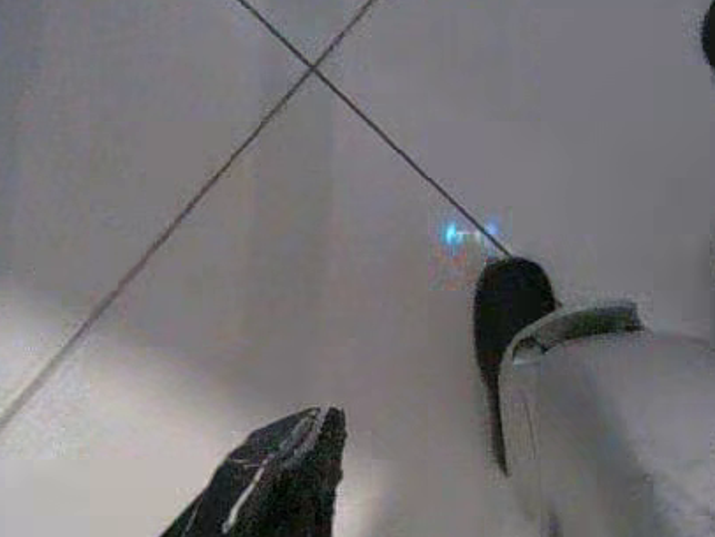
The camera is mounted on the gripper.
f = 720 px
How far away does the spot at pixel (64, 497) sit from the point where this was shot?
635 mm
How far is the spot at pixel (432, 308) from where the picture was taken?
612 mm
Depth comparison between the spot at pixel (247, 506) and the spot at pixel (405, 499): which is farther?
the spot at pixel (405, 499)
Depth to the spot at pixel (122, 18), please.
620 mm
